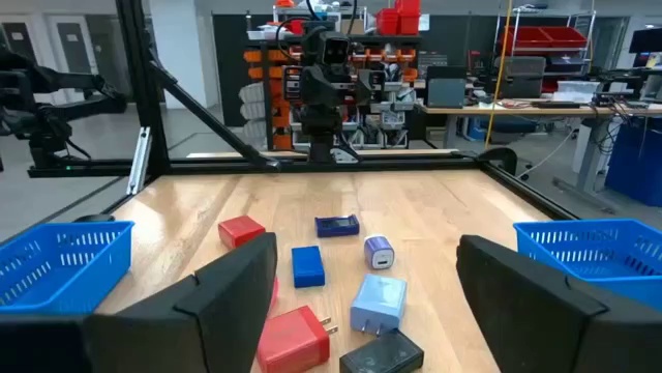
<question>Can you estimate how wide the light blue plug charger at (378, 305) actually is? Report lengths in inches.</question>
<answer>About 1.8in.</answer>
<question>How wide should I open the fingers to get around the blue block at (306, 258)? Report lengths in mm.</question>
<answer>About 33mm.</answer>
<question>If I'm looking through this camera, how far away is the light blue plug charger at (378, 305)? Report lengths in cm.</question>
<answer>About 30.4cm.</answer>
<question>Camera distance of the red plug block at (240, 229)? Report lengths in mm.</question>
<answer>About 444mm.</answer>
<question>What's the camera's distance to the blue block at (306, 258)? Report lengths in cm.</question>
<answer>About 39.8cm.</answer>
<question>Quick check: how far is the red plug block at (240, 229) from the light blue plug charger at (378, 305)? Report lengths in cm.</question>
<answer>About 22.1cm.</answer>
